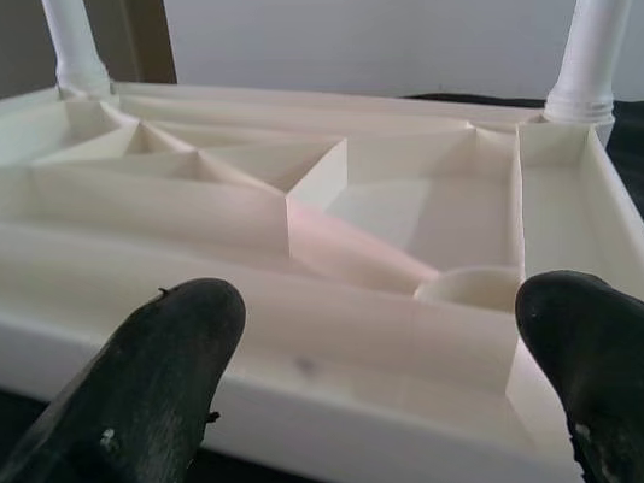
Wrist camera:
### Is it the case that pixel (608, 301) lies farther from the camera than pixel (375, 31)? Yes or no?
No.

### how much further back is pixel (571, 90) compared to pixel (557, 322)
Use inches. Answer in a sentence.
Along the optical axis, pixel (571, 90) is offset behind pixel (557, 322) by 8.8 inches.

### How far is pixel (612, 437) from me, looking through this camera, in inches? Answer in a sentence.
In this image, the depth of pixel (612, 437) is roughly 2.6 inches.

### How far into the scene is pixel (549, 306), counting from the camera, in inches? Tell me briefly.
The scene depth at pixel (549, 306) is 3.4 inches.

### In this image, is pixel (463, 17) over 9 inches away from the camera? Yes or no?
Yes.

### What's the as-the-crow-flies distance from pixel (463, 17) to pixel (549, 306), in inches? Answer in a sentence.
Measured in 3D, the distance from pixel (463, 17) to pixel (549, 306) is 20.1 inches.

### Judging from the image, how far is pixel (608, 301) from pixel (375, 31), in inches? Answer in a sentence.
A straight line from pixel (608, 301) to pixel (375, 31) would be 20.5 inches long.

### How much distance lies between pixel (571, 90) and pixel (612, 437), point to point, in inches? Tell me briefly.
Pixel (571, 90) and pixel (612, 437) sit about 11.6 inches from each other.

